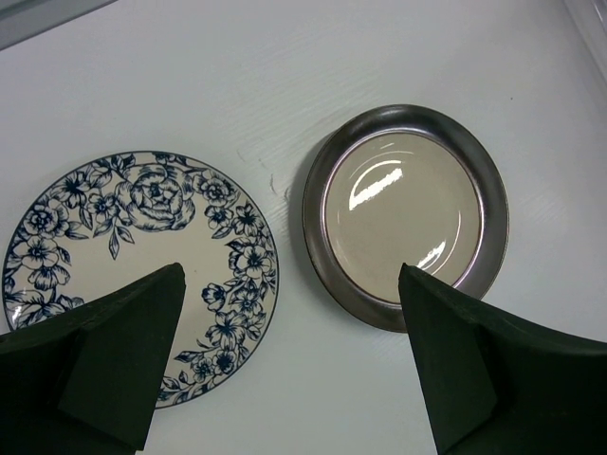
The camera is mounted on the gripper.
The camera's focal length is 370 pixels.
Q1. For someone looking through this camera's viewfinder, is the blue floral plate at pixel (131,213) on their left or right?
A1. left

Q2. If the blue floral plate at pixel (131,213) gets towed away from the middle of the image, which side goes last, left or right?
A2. right

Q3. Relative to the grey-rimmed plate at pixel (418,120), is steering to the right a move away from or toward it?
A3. toward

